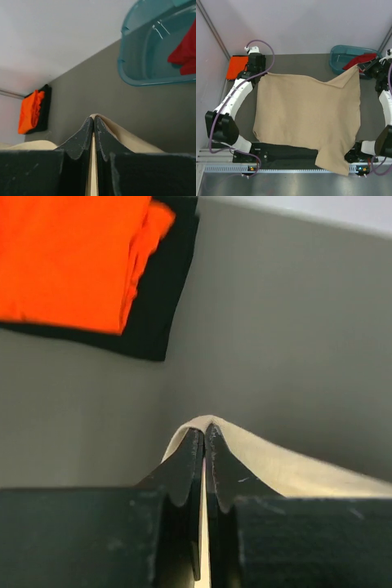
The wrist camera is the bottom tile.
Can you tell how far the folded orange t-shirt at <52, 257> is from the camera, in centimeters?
37.7
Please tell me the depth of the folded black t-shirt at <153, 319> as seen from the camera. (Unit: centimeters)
39.6
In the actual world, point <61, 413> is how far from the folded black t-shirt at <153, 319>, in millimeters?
163
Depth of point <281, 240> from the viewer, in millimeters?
454
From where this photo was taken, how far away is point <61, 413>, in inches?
15.5
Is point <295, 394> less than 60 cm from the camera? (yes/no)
Yes
